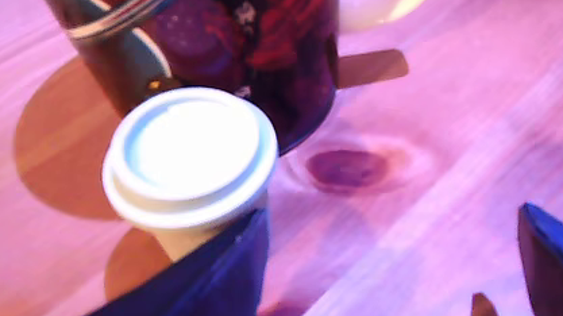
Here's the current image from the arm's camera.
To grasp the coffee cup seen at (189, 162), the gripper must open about 35 millimetres.
